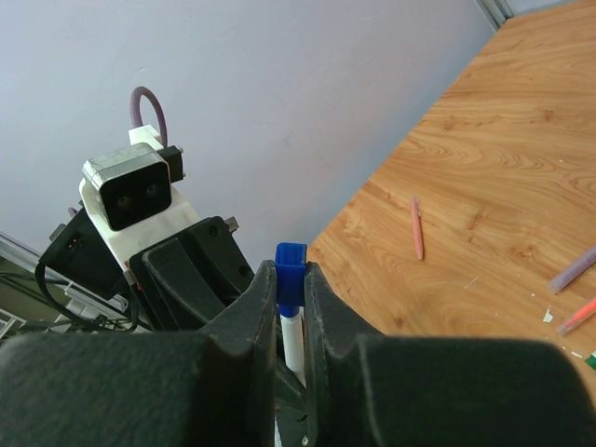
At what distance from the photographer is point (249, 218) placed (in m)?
0.803

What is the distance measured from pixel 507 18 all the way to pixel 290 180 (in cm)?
58.4

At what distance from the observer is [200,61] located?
68.5 centimetres

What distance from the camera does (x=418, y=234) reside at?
539 millimetres

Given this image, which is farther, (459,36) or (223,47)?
(459,36)

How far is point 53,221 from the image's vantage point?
711 millimetres

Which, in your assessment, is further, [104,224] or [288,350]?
[104,224]

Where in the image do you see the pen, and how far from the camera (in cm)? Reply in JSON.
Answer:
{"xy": [292, 340], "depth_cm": 16.4}

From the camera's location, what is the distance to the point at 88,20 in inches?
24.56

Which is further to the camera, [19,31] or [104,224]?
[19,31]

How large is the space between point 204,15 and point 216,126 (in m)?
0.200

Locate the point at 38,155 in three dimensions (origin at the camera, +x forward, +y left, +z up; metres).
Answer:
(0.670, 0.480, 0.122)

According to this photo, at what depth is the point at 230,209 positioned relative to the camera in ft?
2.583

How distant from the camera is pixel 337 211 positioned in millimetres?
847

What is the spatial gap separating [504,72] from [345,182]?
366 mm

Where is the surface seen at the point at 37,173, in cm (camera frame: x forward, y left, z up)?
(67.9, 48.8, 9.0)

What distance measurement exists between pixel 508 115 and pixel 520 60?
144 mm

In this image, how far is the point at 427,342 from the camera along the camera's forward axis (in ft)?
0.111
